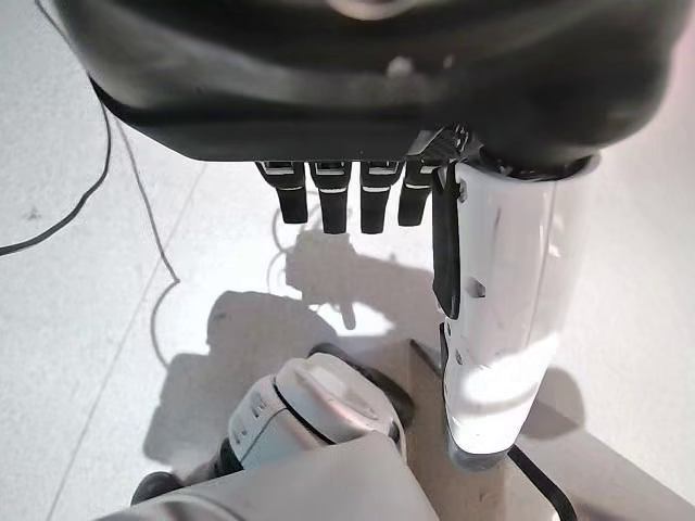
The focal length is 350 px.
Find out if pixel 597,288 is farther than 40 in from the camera no
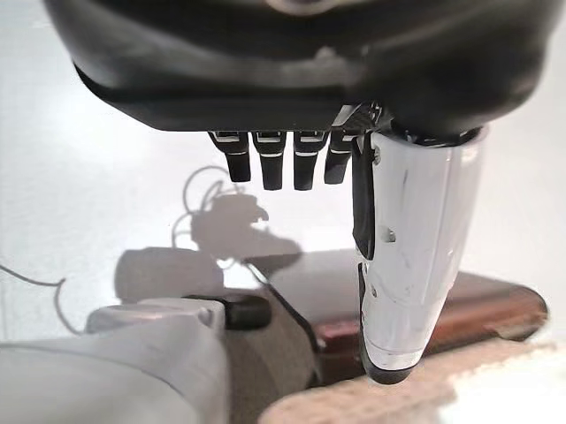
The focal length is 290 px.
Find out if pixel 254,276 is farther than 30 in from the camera no
